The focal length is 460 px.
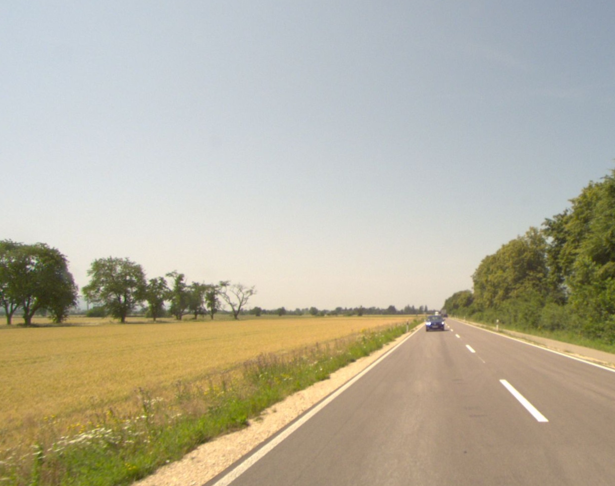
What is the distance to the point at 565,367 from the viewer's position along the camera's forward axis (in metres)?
11.9

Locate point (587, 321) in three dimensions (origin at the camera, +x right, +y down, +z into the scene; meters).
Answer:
(18.12, 4.80, 25.95)

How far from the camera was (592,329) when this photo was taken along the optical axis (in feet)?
80.5

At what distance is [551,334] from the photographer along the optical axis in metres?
29.7

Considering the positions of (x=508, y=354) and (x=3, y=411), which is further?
(x=508, y=354)

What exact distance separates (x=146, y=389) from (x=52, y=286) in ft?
282

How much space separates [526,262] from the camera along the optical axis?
194ft

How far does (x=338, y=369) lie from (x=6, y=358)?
827 inches

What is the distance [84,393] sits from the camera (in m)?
15.4

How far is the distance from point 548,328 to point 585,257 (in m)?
10.3

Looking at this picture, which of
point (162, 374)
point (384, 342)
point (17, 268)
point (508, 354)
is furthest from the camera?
point (17, 268)

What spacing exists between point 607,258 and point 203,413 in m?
27.9

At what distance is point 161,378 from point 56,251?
279 feet

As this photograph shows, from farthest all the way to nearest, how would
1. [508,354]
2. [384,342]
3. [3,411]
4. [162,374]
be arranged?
[384,342]
[162,374]
[508,354]
[3,411]

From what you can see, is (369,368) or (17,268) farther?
(17,268)

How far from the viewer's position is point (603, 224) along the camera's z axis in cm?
2720

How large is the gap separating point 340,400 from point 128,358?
19.7 m

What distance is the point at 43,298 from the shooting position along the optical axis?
9265 cm

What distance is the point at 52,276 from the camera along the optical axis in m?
92.8

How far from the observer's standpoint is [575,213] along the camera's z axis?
111 ft

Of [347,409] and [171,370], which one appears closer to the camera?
[347,409]

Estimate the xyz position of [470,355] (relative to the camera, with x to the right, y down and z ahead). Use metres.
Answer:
(6.19, 4.21, 16.21)

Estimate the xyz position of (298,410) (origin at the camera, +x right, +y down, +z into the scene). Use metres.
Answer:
(-0.13, 3.16, 8.66)
